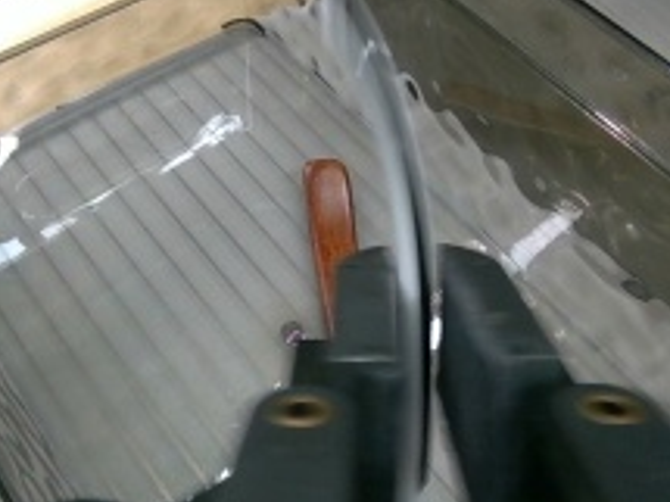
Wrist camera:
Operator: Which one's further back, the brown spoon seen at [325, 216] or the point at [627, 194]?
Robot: the brown spoon seen at [325, 216]
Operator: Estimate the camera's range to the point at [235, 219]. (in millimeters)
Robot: 234 mm
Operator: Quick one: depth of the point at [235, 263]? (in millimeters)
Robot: 225 mm
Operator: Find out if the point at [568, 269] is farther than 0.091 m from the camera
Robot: yes
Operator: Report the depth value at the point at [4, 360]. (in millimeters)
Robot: 205 mm
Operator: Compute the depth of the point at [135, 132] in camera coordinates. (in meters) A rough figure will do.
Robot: 0.25 m
